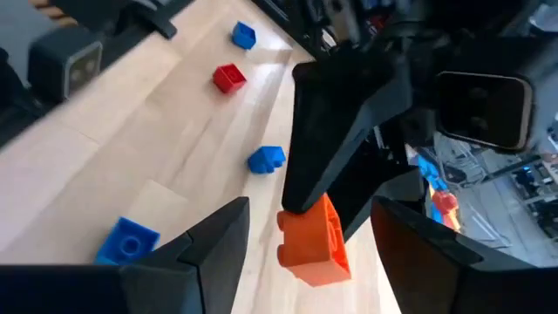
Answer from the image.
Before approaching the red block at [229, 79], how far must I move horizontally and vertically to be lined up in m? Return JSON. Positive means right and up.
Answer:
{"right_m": -0.078, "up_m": 0.022}
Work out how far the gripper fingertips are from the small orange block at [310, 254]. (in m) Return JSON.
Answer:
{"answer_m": 0.019}
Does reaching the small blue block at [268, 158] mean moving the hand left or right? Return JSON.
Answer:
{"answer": "left"}
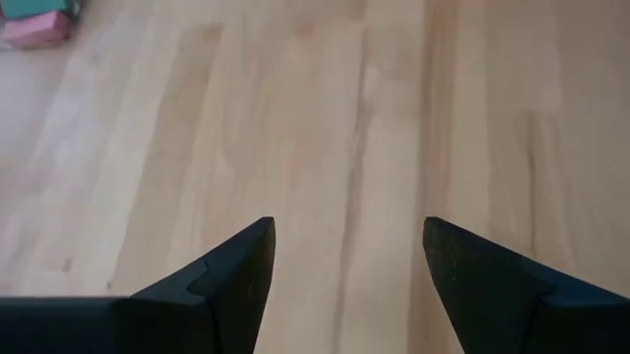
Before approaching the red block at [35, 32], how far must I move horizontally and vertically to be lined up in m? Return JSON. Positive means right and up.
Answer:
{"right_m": -0.326, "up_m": 0.090}
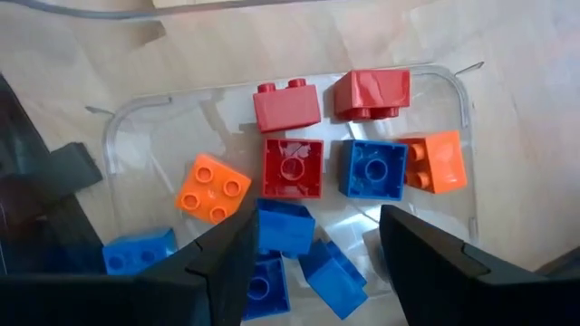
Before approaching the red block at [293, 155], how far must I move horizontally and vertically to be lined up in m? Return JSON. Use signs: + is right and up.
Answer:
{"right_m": -0.010, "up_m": 0.005}
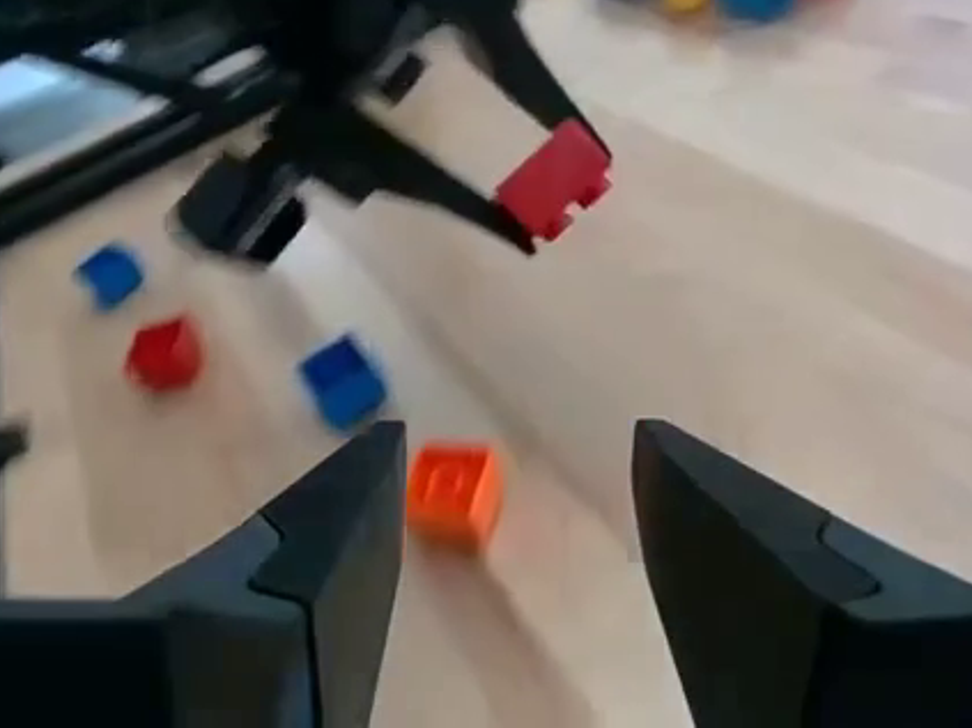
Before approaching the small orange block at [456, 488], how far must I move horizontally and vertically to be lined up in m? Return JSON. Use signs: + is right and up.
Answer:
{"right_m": -0.008, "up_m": -0.102}
